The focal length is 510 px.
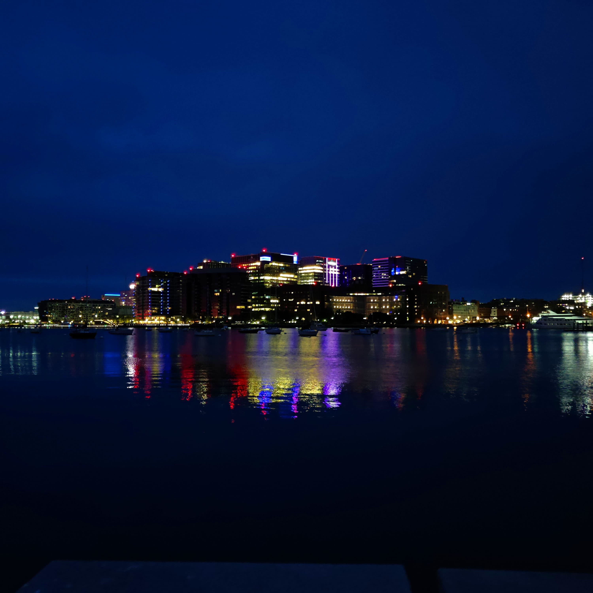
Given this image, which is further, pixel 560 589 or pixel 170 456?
pixel 170 456

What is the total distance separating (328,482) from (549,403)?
14.9 meters

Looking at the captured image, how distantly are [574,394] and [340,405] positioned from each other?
40.2 feet

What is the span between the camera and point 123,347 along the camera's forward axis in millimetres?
79125

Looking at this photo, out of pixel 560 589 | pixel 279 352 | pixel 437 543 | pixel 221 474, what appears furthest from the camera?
pixel 279 352

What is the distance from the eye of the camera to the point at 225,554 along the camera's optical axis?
757cm

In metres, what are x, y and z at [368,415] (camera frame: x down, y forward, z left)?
(4.34, 18.59, -2.63)

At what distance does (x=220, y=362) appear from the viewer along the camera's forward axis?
4525cm

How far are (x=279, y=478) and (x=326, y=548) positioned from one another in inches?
138

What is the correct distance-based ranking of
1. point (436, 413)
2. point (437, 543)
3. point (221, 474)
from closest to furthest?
1. point (437, 543)
2. point (221, 474)
3. point (436, 413)

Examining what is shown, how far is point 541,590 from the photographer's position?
15.1 ft

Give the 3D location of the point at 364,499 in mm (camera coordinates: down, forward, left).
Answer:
(3958, 9891, -1321)

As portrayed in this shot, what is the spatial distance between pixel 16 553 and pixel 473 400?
63.5 feet

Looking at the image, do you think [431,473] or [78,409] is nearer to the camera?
[431,473]

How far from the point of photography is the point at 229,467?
11.9 m

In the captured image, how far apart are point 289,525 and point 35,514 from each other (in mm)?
4670

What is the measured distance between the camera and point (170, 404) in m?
21.1

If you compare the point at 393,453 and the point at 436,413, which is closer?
the point at 393,453

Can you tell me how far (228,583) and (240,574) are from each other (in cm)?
18

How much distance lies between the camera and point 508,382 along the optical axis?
3031cm

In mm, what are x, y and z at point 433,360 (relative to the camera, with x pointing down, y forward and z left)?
(6209, 49375, -13330)

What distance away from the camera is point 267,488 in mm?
10492

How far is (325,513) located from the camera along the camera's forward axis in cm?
923
